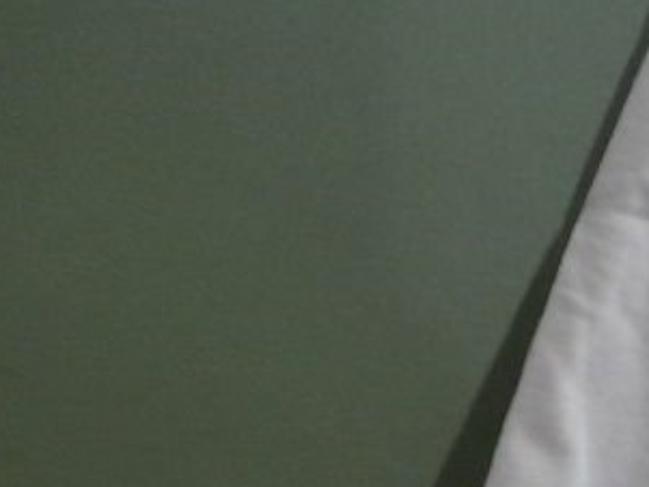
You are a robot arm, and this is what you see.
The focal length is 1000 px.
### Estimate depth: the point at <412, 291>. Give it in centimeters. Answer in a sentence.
The point at <412, 291> appears at a camera distance of 16.0 cm.

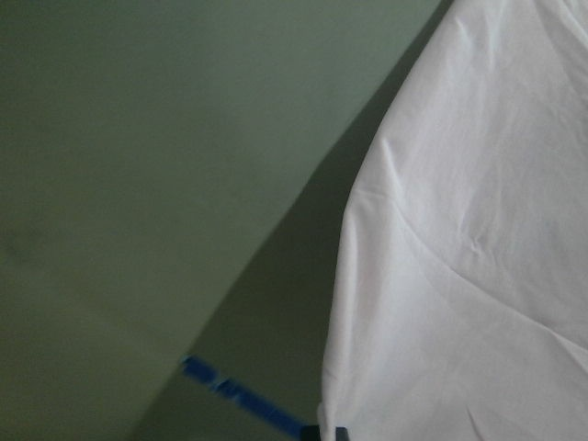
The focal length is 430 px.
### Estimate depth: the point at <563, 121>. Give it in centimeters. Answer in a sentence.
The point at <563, 121> appears at a camera distance of 25.3 cm.

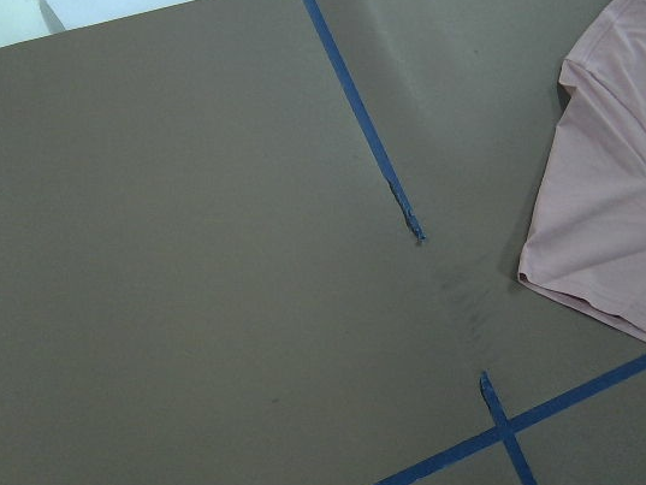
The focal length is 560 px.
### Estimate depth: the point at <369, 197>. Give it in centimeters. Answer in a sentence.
The point at <369, 197> appears at a camera distance of 43.3 cm.

